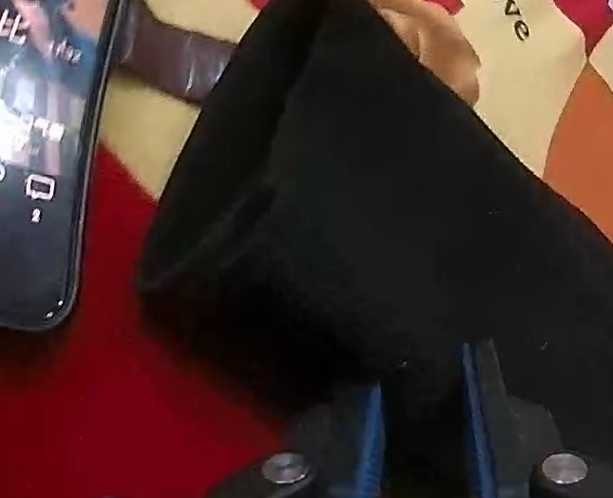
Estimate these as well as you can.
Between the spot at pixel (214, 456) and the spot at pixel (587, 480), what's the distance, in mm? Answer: approx 70 mm
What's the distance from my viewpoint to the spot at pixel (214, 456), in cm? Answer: Around 11.2 cm.
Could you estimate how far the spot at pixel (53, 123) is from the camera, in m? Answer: Roughly 0.103 m.
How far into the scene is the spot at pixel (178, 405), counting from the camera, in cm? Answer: Somewhere near 11.2 cm.
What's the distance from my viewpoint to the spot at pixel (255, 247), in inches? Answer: I'd say 4.6 in.
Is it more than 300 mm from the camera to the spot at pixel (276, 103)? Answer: No.
